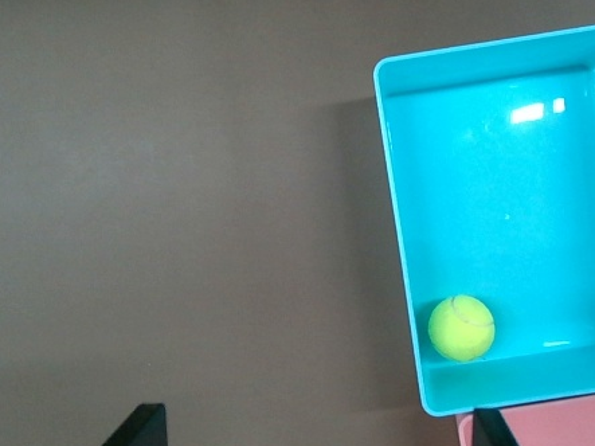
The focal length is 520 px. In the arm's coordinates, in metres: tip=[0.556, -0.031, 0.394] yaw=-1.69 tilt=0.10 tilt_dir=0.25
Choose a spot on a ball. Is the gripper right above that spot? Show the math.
Ball: pixel (461, 327)
Spot straight below the gripper: (358, 278)
Offset right in the picture ≈ 0.102 m
Offset up in the picture ≈ -0.041 m
Picture right, in the arm's axes = (cos(yaw), sin(yaw)) = (cos(-1.69), sin(-1.69)) = (-0.119, -0.993)
Picture up, in the arm's axes = (-sin(yaw), cos(yaw)) = (0.993, -0.119)
Move = offset right × picture right + offset up × picture up = 0.102 × (-0.119, -0.993) + (-0.041) × (0.993, -0.119) = (-0.053, -0.096) m
Target = tip + move = (0.556, -0.031) + (-0.053, -0.096) = (0.503, -0.127) m
Distance to move = √((-0.053)² + (-0.096)²) = 0.110 m
Lined up (within 0.02 m)? 0.110 ≥ 0.02, so no
